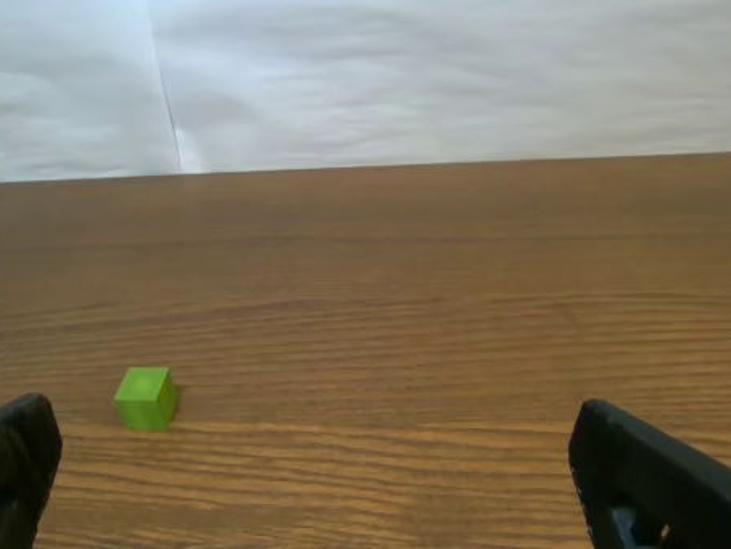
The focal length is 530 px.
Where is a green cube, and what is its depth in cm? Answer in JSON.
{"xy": [147, 393], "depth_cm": 31.0}
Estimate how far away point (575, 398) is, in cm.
31.4
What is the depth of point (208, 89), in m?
0.596
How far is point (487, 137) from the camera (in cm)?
60.1
